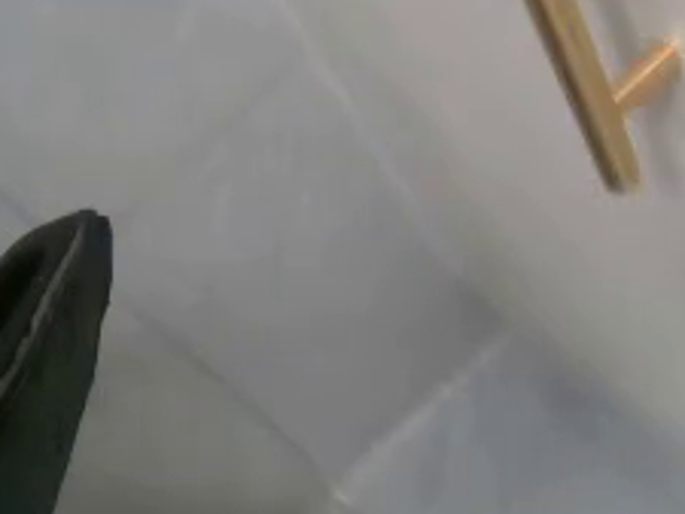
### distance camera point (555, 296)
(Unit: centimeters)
approx. 64.7 centimeters

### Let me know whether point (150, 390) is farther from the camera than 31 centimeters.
yep

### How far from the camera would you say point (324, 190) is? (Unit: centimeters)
approx. 72.8 centimeters

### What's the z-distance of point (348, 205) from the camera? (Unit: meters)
approx. 0.746 meters

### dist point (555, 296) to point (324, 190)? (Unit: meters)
approx. 0.188 meters

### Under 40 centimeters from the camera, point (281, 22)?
nope

